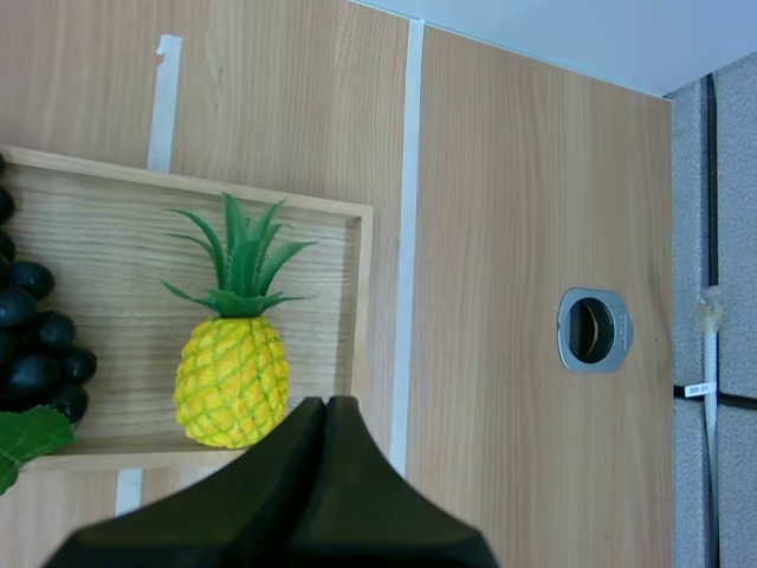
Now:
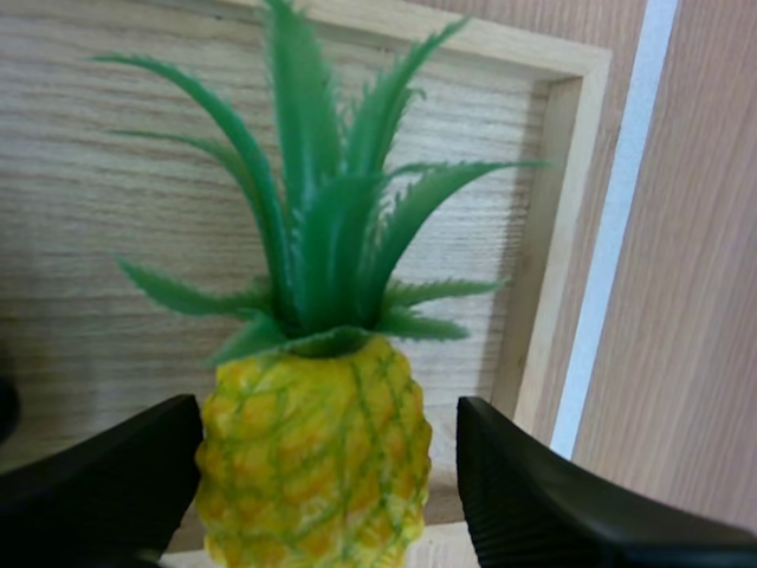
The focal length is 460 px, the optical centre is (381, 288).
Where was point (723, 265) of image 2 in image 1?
[478, 311]
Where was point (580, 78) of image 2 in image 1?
[360, 217]
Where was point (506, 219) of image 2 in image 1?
[340, 282]
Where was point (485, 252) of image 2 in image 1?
[331, 299]
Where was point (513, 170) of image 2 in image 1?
[341, 259]
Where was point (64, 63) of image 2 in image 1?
[139, 217]
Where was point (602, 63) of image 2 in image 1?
[369, 211]
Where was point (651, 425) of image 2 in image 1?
[457, 412]
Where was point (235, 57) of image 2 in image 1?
[210, 213]
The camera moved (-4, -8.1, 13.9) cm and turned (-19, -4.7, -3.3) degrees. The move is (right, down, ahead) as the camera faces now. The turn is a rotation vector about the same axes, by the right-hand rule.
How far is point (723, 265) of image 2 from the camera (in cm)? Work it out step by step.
Match in image 1: (478, 311)
Lens distortion: small
With the camera's turn undone = (478, 311) rotated by (19, 4.7, 3.3) degrees = (526, 161)
Parallax in x = 526 - 723 = -197 px
Pixels from centre = 526 - 381 = 145 px
Depth = (focal length * move right - pixels from centre * move ahead) / parallax = (460 * (-4) - 145 * 13.9) / (-197) = (-1840 - 2015.5) / (-197) = -3855.5 / (-197) = 19.6 cm
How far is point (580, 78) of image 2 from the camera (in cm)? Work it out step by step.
Match in image 1: (360, 217)
Lens distortion: small
With the camera's turn undone = (360, 217) rotated by (19, 4.7, 3.3) degrees = (407, 46)
Parallax in x = 407 - 580 = -173 px
Pixels from centre = 407 - 381 = 26 px
Depth = (focal length * move right - pixels from centre * move ahead) / parallax = (460 * (-4) - 26 * 13.9) / (-173) = (-1840 - 361.4) / (-173) = -2201.4 / (-173) = 12.7 cm
